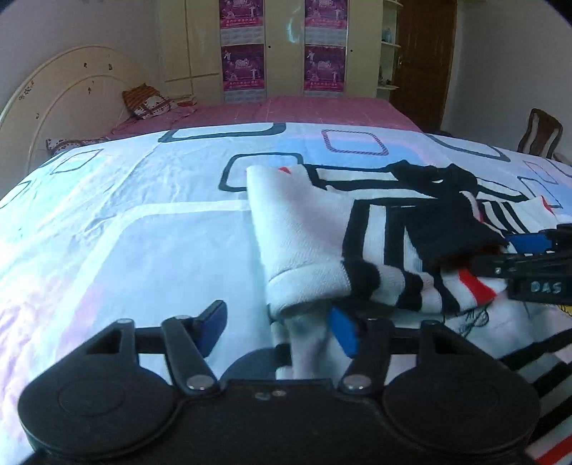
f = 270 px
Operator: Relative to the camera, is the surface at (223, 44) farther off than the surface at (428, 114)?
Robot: no
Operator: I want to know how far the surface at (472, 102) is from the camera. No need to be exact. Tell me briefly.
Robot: The surface at (472, 102) is at a depth of 211 centimetres.
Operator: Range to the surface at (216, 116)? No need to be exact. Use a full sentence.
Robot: From the viewpoint of this photo, the surface at (216, 116) is 150 centimetres away.
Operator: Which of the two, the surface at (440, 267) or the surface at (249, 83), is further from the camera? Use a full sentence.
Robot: Of the surface at (440, 267) and the surface at (249, 83), the one sitting further away is the surface at (249, 83).
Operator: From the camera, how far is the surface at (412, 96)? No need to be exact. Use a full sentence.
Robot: The surface at (412, 96) appears at a camera distance of 251 centimetres.
